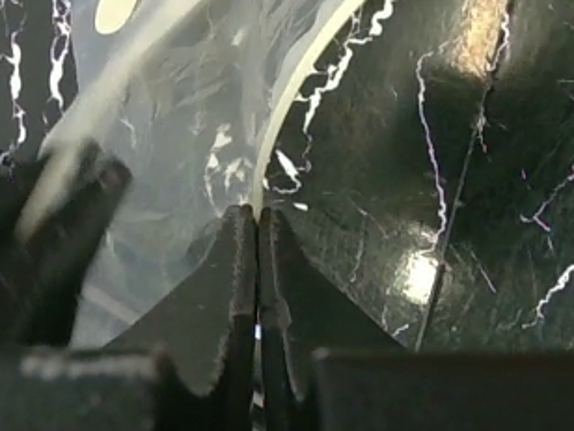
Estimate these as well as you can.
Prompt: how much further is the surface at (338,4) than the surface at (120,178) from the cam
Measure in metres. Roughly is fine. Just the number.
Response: 0.08

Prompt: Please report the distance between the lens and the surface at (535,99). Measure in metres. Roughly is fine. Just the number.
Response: 0.22

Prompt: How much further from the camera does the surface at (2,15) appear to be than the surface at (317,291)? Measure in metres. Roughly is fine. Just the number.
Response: 0.27

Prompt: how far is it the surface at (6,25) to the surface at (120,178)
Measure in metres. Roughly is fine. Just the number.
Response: 0.23

